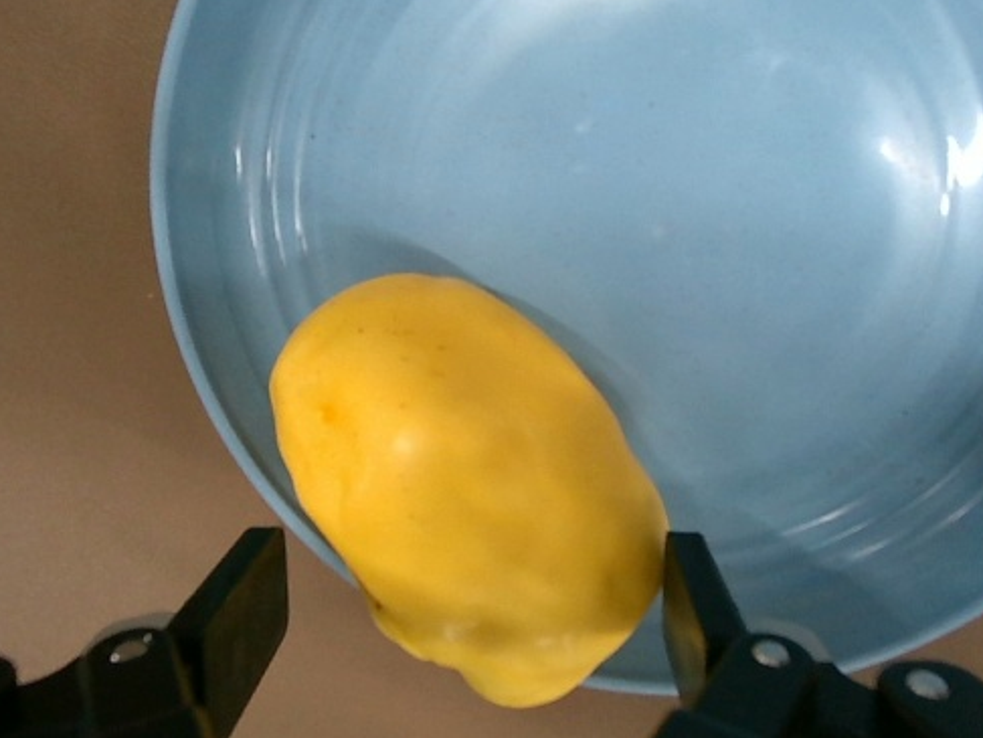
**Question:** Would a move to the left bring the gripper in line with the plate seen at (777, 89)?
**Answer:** no

